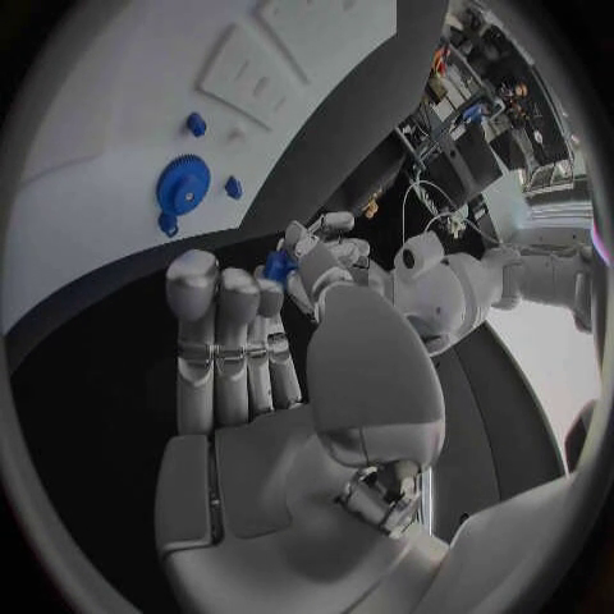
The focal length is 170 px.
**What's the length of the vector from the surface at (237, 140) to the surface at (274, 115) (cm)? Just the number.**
5.0

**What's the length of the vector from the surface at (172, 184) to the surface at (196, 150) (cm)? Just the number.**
3.7

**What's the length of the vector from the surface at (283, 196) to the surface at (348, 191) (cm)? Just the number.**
103.4

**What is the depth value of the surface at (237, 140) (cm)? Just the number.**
15.5

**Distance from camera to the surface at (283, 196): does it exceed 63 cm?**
no

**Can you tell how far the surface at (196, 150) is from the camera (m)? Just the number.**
0.127

